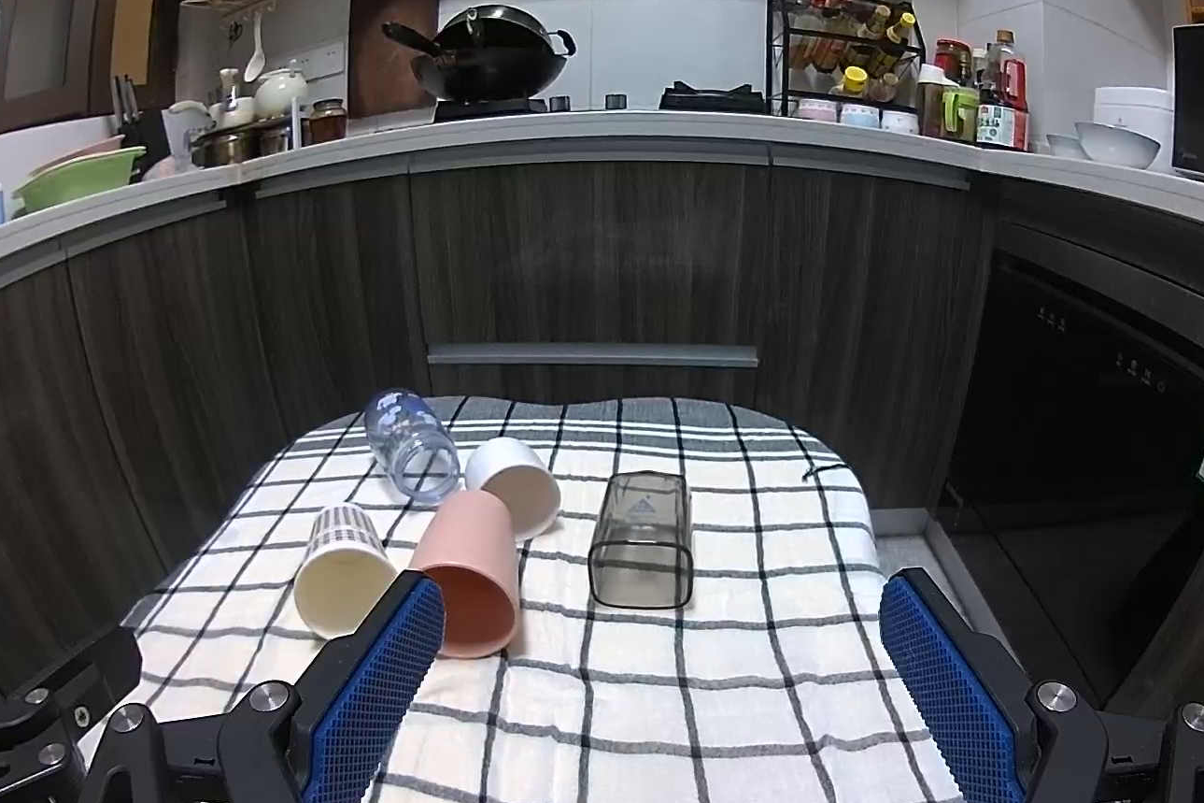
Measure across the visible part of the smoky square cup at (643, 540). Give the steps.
Real span: about 7.7 cm
Opposite edges: (592, 540), (691, 540)
Apparent span = 691 - 592 = 99 px
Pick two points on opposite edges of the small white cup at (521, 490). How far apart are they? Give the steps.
Real span: about 8.2 cm
Opposite edges: (479, 446), (551, 522)
Apparent span = sqrt((551 - 479)^2 + (522 - 446)^2) = 105 px
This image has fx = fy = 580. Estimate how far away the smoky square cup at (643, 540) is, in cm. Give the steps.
Distance from the camera = focal length * real span / apparent span = 580 * 7.7 / 99 = 45.1 cm
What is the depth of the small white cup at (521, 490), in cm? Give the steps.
Distance from the camera = focal length * real span / apparent span = 580 * 8.2 / 105 = 45.3 cm
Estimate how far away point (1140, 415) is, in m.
0.507
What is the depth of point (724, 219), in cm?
88.2
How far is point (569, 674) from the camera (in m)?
0.319
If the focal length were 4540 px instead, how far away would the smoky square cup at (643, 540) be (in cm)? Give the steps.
Distance from the camera = focal length * real span / apparent span = 4540 * 7.7 / 99 = 353.1 cm
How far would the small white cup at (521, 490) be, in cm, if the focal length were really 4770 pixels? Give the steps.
Distance from the camera = focal length * real span / apparent span = 4770 * 8.2 / 105 = 372.5 cm
